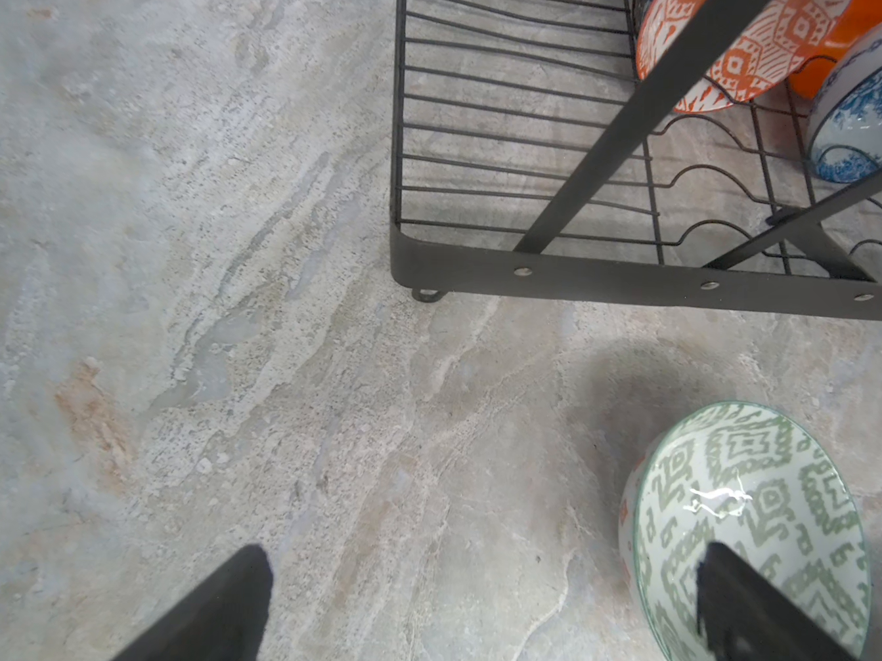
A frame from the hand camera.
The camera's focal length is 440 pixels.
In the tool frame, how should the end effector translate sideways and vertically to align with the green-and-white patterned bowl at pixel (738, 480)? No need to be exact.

Right by 13 centimetres, down by 9 centimetres.

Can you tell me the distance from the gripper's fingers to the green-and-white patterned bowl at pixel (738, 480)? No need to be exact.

20 centimetres.

